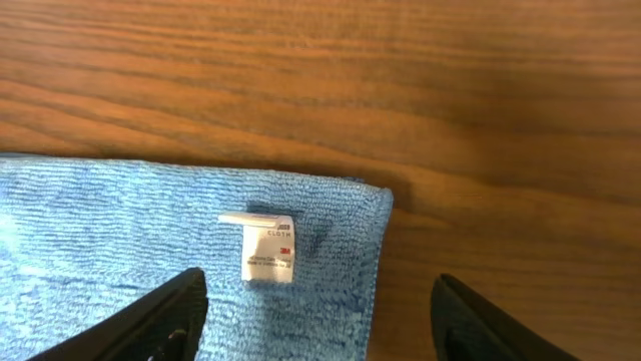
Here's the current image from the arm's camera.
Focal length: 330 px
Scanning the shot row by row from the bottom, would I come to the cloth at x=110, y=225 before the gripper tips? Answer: No.
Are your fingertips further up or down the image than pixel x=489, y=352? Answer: The fingertips are further up in the image.
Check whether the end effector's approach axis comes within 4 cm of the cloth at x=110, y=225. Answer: No
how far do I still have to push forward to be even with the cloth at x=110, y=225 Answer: 4 cm more.
